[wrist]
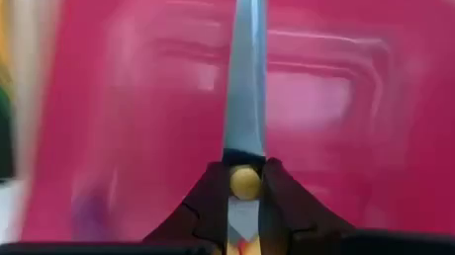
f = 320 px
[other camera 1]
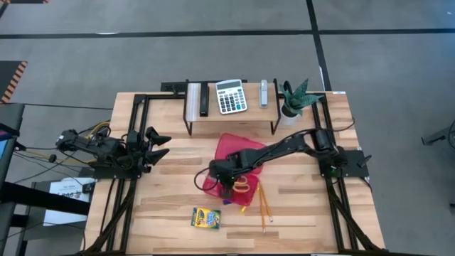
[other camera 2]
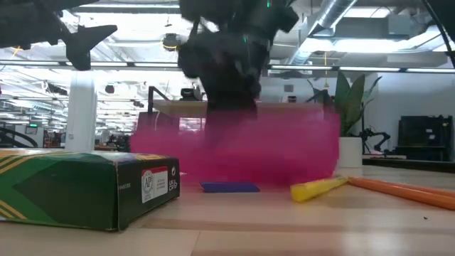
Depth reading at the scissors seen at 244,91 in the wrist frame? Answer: Close to 104 mm.
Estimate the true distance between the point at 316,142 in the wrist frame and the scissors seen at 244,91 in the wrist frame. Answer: About 54 mm.
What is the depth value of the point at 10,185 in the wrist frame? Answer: Looks like 160 mm.
